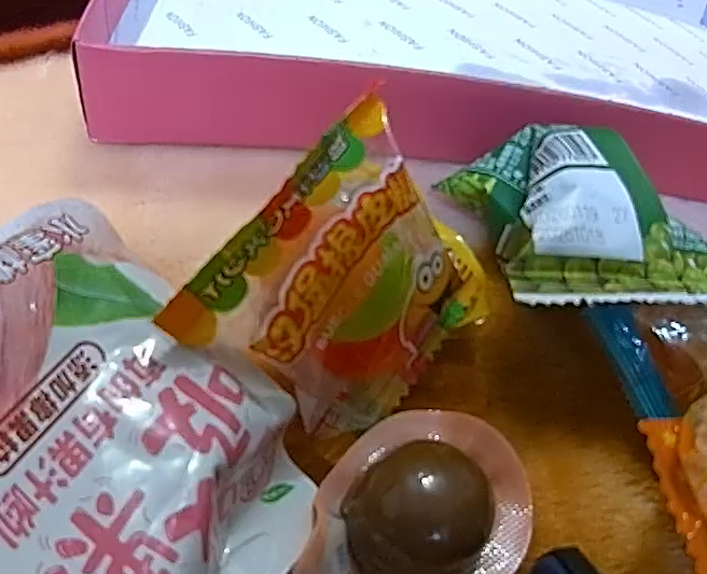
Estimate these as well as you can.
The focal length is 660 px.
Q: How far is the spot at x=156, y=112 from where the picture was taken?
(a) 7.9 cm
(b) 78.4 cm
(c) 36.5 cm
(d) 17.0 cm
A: (d)
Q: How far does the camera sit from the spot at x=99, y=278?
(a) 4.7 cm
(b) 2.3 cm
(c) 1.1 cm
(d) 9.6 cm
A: (d)
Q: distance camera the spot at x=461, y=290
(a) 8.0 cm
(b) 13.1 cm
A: (b)
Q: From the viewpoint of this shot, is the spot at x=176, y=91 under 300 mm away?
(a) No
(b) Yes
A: (b)
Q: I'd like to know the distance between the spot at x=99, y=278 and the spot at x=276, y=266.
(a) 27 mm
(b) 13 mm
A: (a)
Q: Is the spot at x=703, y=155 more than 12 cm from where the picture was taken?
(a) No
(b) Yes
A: (b)
